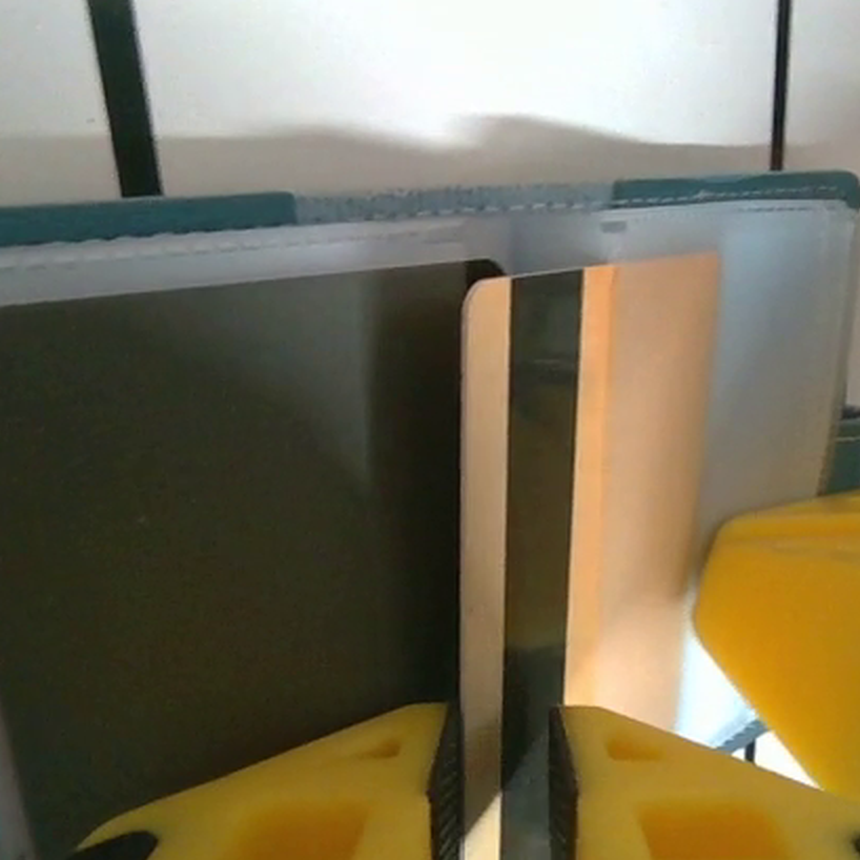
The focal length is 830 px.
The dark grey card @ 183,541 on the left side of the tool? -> yes
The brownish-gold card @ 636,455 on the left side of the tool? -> no
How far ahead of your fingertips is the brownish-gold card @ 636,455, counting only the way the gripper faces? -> Roughly 23 millimeters.
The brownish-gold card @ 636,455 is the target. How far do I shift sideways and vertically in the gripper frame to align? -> 16 millimeters to the right, 25 millimeters up.
